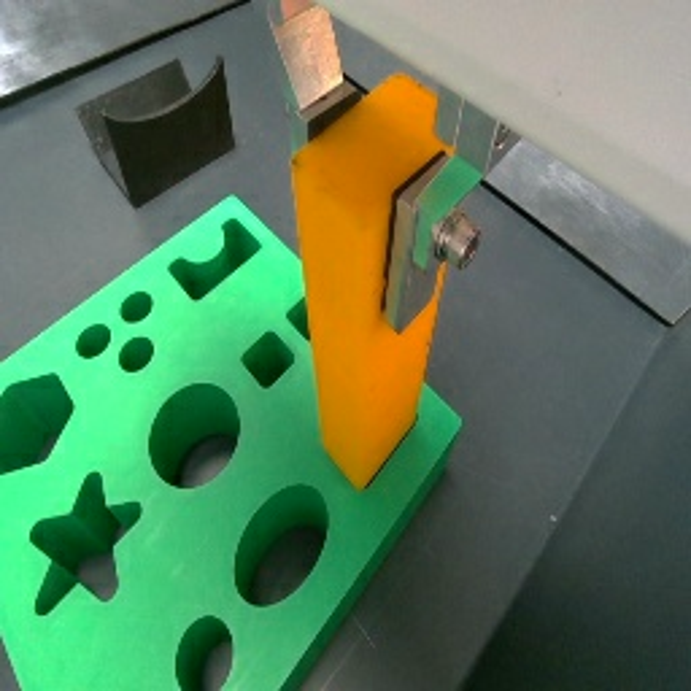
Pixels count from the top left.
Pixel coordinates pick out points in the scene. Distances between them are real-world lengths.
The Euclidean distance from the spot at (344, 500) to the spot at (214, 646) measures 0.096 m.
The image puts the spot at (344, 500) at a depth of 0.233 m.
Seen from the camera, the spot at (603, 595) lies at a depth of 0.197 m.
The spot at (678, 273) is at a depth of 0.354 m.
